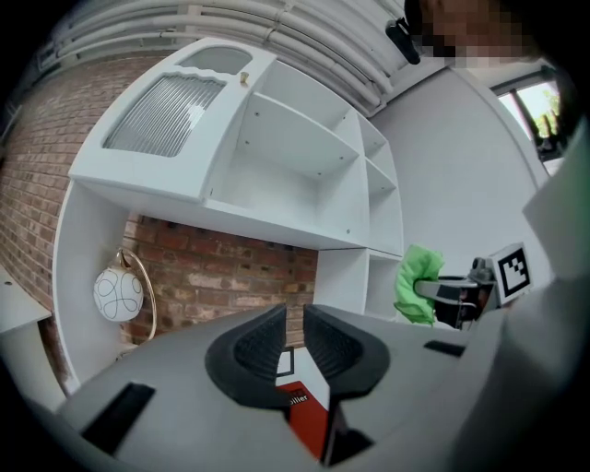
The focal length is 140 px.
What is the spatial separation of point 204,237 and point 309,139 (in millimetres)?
489

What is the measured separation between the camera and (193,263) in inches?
16.48

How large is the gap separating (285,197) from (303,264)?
303mm

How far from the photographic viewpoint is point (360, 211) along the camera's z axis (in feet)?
1.309

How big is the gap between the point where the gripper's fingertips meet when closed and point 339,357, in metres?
0.052

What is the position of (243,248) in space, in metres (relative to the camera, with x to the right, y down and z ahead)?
(-0.189, 0.049, 0.508)

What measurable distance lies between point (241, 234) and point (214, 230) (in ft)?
0.292

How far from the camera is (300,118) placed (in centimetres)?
32.4

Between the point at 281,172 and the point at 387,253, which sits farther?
the point at 281,172

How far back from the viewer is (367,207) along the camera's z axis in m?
0.397

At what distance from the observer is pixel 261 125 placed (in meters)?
0.357

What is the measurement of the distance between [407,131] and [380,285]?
1.230 metres

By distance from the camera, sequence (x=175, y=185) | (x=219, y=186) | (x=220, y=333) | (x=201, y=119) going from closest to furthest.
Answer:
(x=220, y=333), (x=175, y=185), (x=201, y=119), (x=219, y=186)

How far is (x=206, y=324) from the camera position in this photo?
0.065 m

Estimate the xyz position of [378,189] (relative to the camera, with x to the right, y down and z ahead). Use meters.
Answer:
(0.415, -0.227, 0.604)

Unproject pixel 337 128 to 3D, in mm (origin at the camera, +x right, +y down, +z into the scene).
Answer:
(214, -521, 562)

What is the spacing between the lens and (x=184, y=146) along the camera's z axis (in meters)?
0.167

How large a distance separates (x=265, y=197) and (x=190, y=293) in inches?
17.31

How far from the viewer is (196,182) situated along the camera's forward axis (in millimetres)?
174

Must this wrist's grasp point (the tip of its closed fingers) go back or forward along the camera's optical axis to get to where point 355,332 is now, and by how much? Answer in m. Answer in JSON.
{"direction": "back", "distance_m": 0.048}

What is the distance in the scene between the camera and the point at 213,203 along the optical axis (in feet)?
0.658

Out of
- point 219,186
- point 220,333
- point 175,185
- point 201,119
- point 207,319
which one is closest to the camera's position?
point 220,333

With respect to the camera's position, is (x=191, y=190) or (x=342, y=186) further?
(x=342, y=186)

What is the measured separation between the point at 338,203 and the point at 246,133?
1.320 feet

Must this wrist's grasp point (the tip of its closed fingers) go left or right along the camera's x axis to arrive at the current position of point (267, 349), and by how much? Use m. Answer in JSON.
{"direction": "left", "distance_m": 0.026}

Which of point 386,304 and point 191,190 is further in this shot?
point 386,304

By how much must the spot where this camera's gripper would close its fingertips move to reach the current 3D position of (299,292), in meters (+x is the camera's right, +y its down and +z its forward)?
(0.016, 0.202, 0.486)
